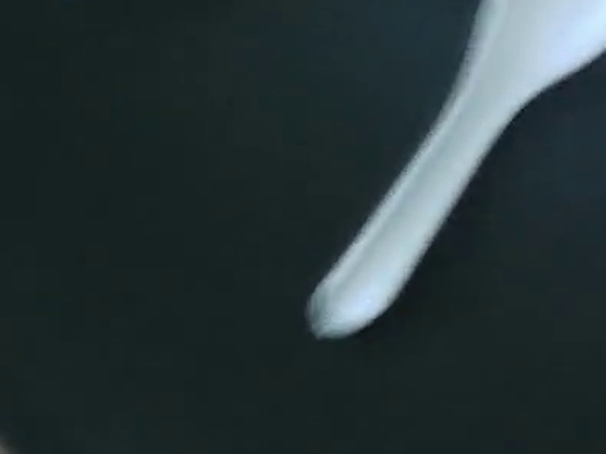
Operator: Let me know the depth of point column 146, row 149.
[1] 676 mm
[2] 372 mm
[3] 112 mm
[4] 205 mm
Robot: 2
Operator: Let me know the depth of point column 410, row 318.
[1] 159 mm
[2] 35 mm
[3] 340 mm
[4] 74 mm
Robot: 3
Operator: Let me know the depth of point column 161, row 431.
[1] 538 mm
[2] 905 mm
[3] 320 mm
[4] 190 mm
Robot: 3
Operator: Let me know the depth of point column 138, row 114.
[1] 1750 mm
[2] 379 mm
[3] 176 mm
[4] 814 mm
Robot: 2
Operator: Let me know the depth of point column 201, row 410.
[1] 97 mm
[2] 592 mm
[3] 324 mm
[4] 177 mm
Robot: 3
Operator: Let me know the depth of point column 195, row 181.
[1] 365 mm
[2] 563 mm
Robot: 1
